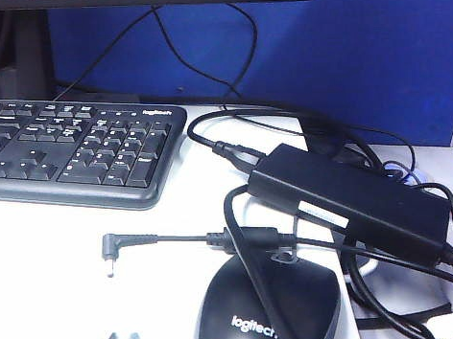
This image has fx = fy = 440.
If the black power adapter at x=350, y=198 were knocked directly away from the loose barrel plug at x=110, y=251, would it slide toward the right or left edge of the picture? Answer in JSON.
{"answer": "right"}

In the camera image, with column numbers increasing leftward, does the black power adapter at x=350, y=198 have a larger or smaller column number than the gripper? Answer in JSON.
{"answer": "smaller"}

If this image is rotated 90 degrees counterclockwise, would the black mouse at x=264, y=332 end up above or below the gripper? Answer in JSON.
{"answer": "above"}

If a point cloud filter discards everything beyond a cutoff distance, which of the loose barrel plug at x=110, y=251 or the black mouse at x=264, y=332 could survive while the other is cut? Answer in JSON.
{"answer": "the black mouse"}

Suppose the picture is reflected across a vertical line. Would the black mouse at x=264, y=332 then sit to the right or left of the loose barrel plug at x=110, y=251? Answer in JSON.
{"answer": "left"}

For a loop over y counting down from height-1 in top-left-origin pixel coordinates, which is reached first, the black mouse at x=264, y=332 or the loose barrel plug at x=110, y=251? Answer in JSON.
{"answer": "the black mouse"}

